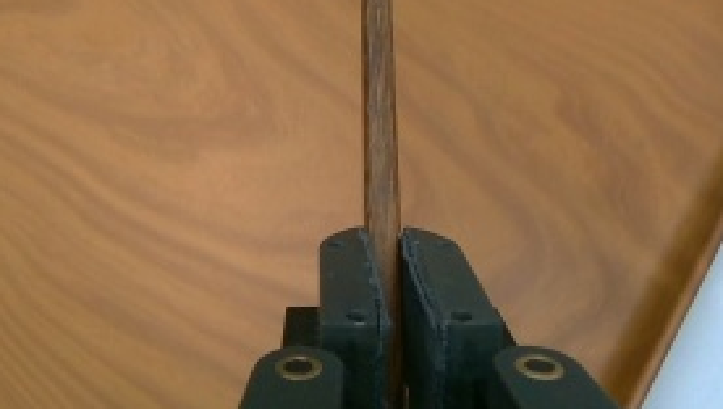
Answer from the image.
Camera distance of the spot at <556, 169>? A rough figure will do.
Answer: 17 centimetres from the camera.
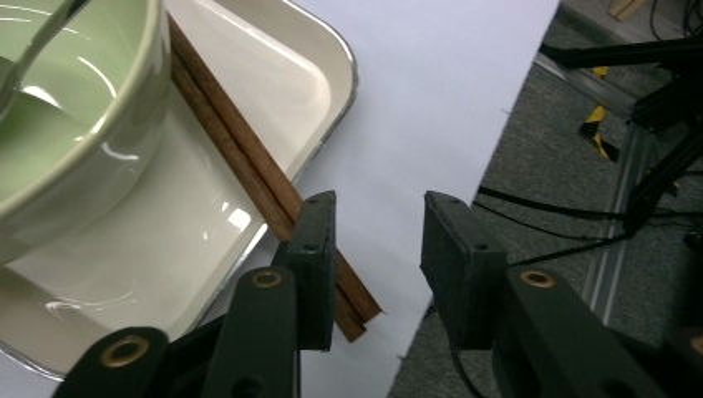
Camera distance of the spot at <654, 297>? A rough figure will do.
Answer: 88 centimetres from the camera.
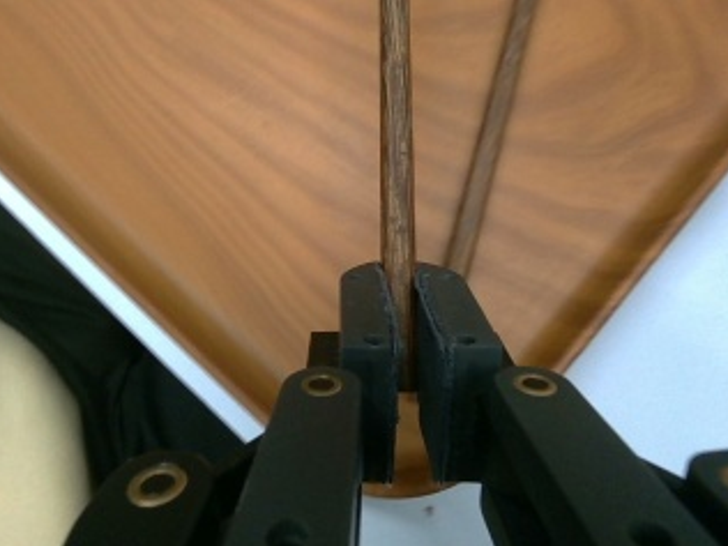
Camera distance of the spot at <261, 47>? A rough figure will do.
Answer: 15 centimetres from the camera.
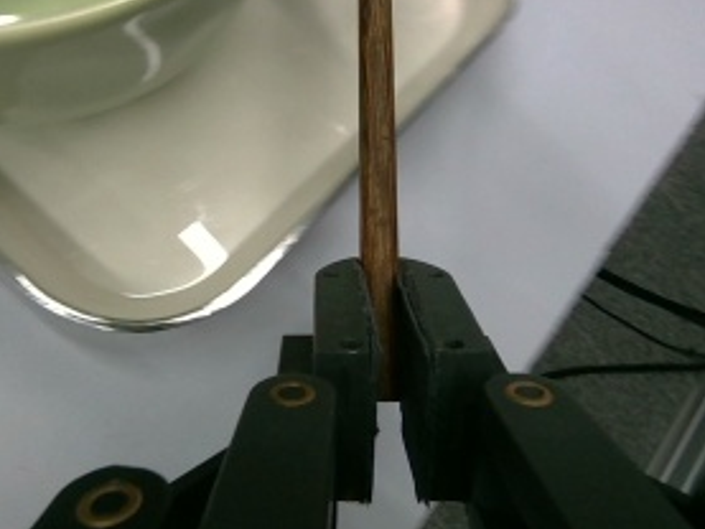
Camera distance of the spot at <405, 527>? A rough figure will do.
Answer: 13 centimetres from the camera.
